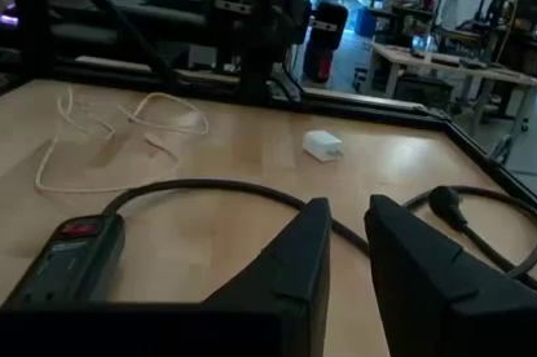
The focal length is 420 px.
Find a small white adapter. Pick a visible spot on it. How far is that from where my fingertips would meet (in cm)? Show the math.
Where the fingertips would meet: pixel (347, 213), depth ~ 10.9 cm
Small white adapter: pixel (322, 146), depth ~ 59.2 cm
Ahead = object depth - fingertip depth = 59.2 - 10.9 = 48.3 cm
Right of the fingertips ~ 1.1 cm
Down from the fingertips ~ -1.2 cm
Straight-line distance = sqrt(ahead**2 + right**2 + down**2) = sqrt(48.3**2 + 1.1**2 + (-1.2)**2) = 48.3 cm
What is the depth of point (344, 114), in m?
0.750
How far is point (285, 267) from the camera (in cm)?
6.8
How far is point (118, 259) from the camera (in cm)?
31.2
